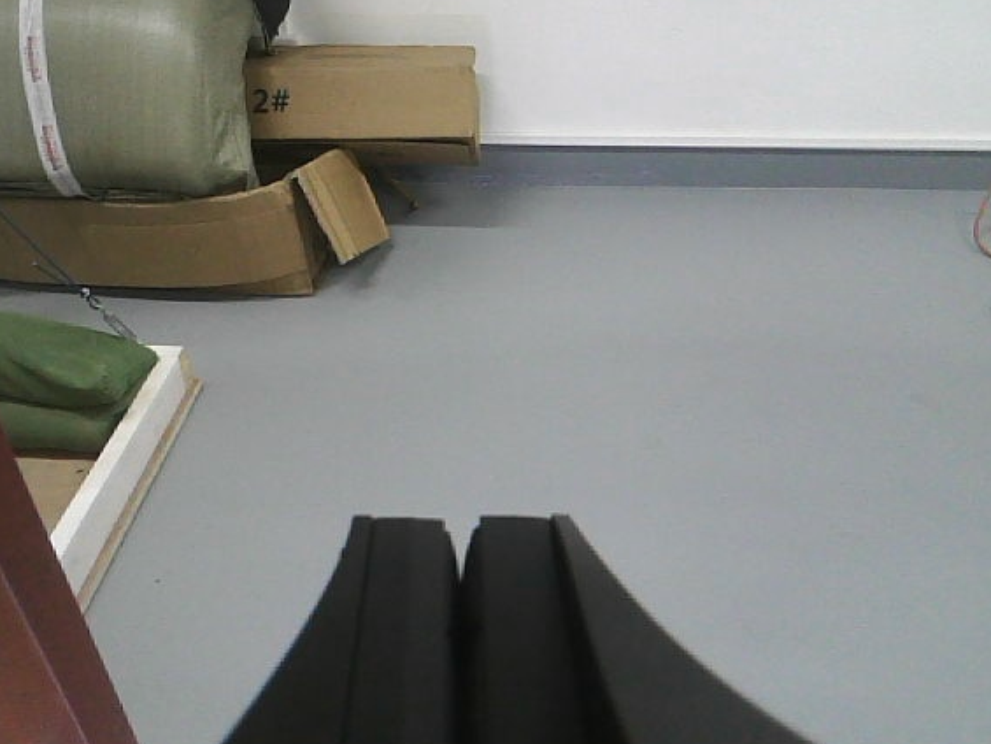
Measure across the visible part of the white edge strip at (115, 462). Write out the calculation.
Physical span ≈ 7.6 cm
Edge pixels: (100, 455), (141, 476)
Apparent span = sqrt((141 - 100)^2 + (476 - 455)^2) = 46 px
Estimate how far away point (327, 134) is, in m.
1.887
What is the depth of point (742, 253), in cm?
197.0
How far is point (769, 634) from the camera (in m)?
1.163
